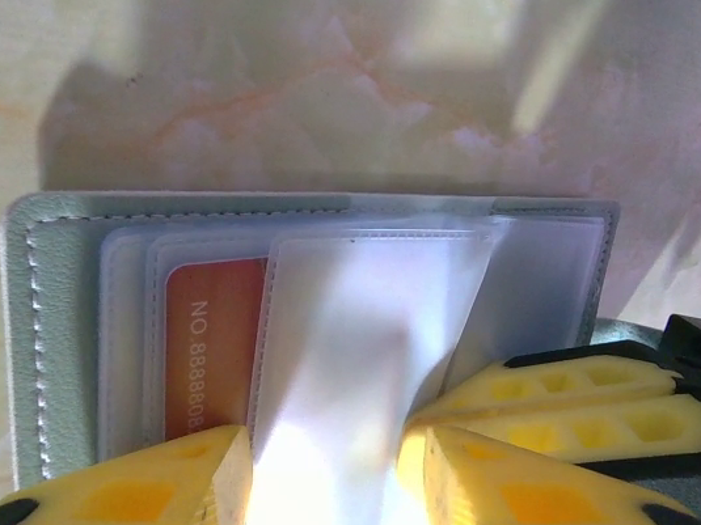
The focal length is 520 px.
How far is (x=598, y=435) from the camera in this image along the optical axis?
0.106 metres

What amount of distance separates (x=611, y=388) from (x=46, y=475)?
4.51 inches

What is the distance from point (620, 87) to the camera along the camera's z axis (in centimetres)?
15.3

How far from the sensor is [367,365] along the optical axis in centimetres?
10.7

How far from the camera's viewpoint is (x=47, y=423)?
2.86 inches

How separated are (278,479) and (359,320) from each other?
1.44 inches

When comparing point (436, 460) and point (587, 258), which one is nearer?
point (436, 460)

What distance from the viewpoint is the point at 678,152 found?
18.8cm

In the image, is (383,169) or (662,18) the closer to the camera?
(383,169)

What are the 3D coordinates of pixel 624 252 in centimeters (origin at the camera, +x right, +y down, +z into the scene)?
(9.6, -0.4, 18.3)

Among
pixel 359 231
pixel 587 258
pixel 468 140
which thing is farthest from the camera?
pixel 587 258

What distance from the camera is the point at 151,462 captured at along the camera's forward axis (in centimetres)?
7.4

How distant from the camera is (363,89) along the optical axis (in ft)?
0.324

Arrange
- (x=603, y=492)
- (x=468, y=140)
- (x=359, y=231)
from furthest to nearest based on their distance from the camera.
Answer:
(x=468, y=140) > (x=359, y=231) > (x=603, y=492)

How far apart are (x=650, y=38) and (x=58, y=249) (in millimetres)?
170

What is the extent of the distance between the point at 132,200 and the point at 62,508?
0.041 m

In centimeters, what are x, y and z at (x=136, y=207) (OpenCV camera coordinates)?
(-3.1, -0.8, 7.3)

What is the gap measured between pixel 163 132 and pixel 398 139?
0.161ft

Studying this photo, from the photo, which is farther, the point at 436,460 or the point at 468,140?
the point at 468,140

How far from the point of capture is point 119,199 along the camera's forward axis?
71 millimetres

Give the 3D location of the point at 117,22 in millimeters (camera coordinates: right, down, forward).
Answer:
(-33, -34, 71)

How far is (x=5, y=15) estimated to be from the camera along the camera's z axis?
63 millimetres
